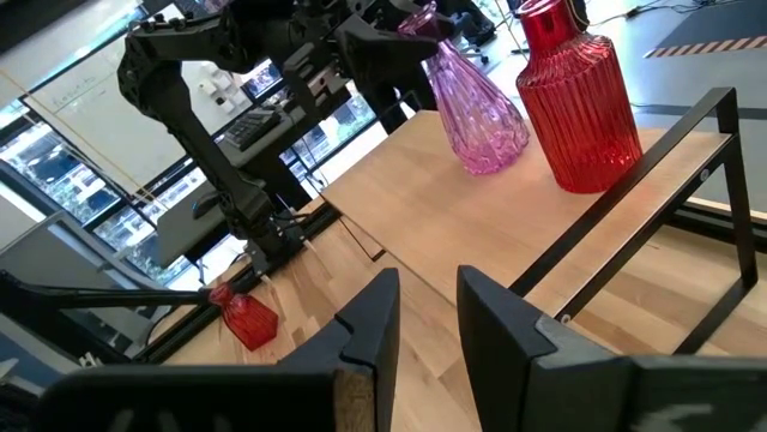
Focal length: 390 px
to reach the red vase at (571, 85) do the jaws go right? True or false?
True
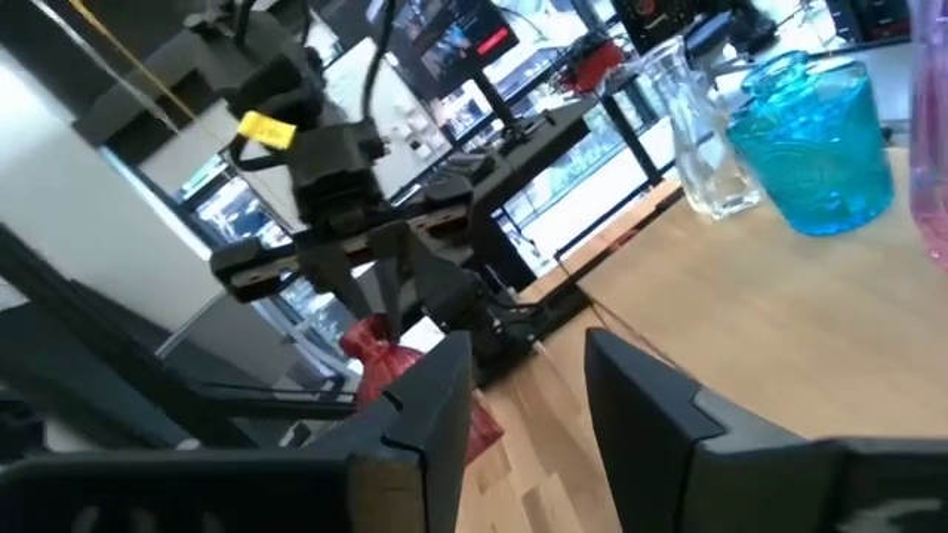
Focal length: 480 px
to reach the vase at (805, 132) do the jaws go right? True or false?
True
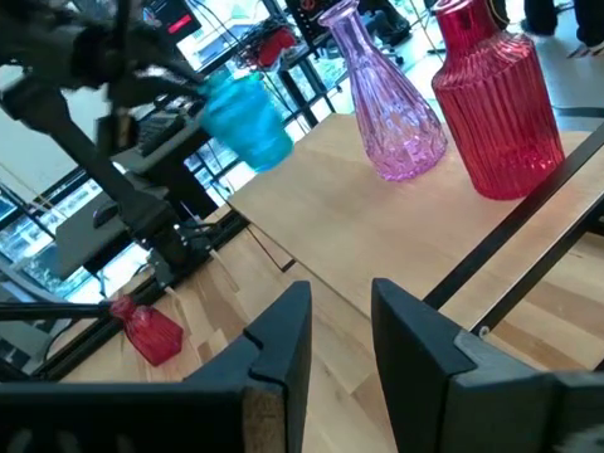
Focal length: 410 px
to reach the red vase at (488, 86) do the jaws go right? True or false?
True
